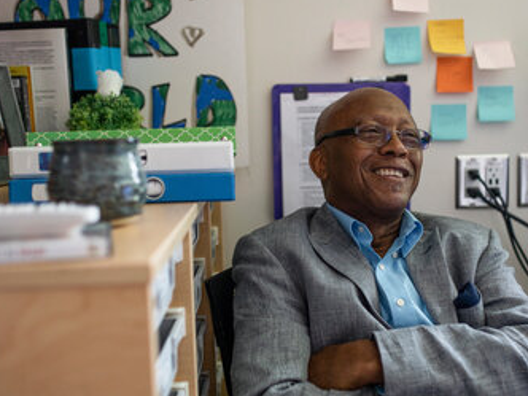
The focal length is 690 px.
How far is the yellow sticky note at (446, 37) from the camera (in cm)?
189.7
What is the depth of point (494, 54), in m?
1.909
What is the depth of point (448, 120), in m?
1.946
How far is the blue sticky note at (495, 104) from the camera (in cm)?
194.6
